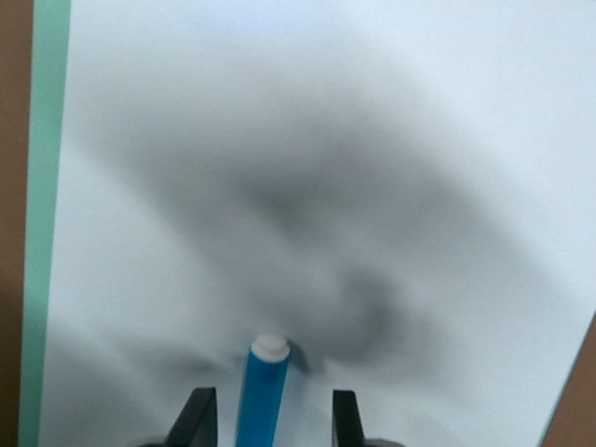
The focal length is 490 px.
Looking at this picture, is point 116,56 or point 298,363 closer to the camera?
point 116,56

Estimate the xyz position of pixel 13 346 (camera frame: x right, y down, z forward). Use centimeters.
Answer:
(-12.0, 5.2, 20.5)

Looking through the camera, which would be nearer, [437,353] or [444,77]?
[444,77]

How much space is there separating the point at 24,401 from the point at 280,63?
179 mm

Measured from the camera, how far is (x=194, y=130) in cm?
17.7

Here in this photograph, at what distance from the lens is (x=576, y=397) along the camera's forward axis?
0.629 ft

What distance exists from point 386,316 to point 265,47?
109 mm

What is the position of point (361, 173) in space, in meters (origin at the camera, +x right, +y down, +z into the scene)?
(0.023, -0.018, 0.176)

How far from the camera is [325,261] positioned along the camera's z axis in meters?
0.185

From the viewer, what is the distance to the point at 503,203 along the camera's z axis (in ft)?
0.574

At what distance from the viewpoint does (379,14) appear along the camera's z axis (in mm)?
163

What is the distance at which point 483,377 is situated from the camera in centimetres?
19.2

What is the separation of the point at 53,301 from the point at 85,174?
0.056 m

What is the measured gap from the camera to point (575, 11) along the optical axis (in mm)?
159

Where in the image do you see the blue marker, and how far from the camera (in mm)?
(256,436), 191 mm

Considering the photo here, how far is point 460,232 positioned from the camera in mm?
179

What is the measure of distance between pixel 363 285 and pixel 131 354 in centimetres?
10.0
